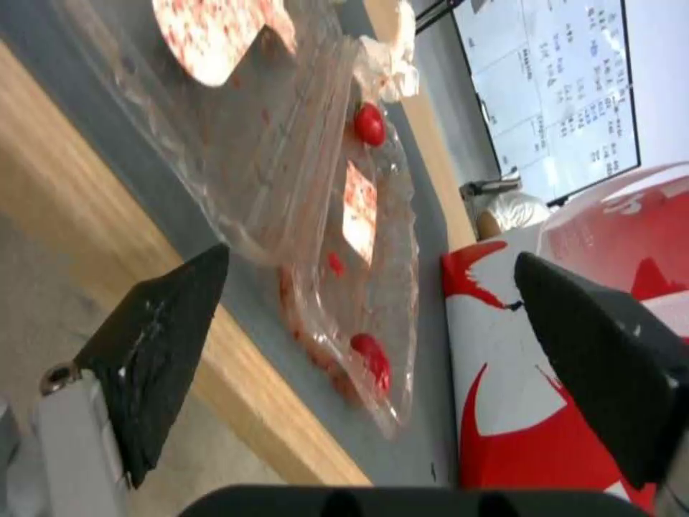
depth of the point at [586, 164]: 275.6 cm
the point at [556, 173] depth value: 288.1 cm
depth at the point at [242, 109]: 16.8 cm
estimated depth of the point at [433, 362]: 33.5 cm
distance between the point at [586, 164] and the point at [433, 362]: 311.7 cm
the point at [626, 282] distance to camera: 27.0 cm
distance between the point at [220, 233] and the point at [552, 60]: 299.4 cm
